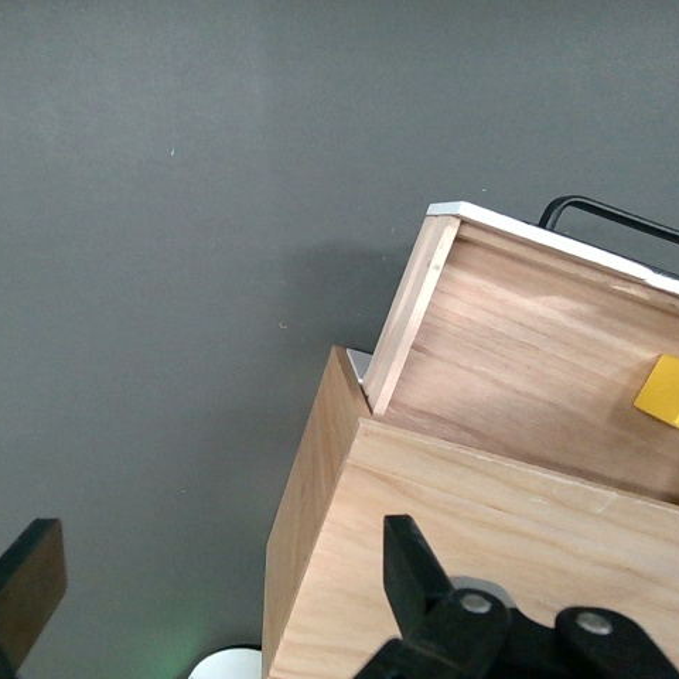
What depth would a depth sensor at the camera report for the yellow block at pixel (x=672, y=396)? A rough figure will do. Don't use digits. Answer: Forty-two centimetres
Across and up/down, how far is the yellow block at pixel (x=672, y=396) from where the TCP is pointing? A rough figure will do. Don't use digits. Answer: Thirty-three centimetres to the right, then zero centimetres up
